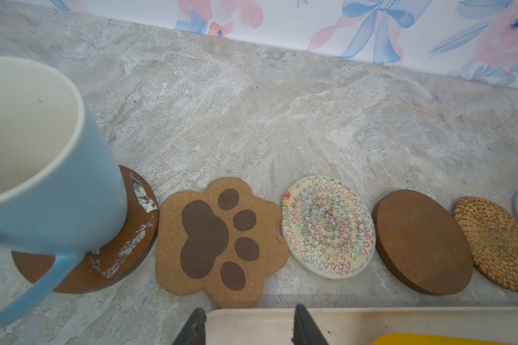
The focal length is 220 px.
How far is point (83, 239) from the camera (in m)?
0.139
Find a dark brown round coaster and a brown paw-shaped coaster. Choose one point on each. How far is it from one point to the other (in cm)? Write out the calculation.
Dark brown round coaster: pixel (422, 243), depth ~ 22.8 cm
Brown paw-shaped coaster: pixel (222, 247), depth ~ 19.7 cm
Difference across the image ~ 20.9 cm
Depth difference = 22.8 - 19.7 = 3.1 cm
Distance = sqrt(difference across the image**2 + depth difference**2) = sqrt(20.9**2 + 3.1**2) = 21.1 cm
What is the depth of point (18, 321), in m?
0.157
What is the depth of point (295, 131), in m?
0.284
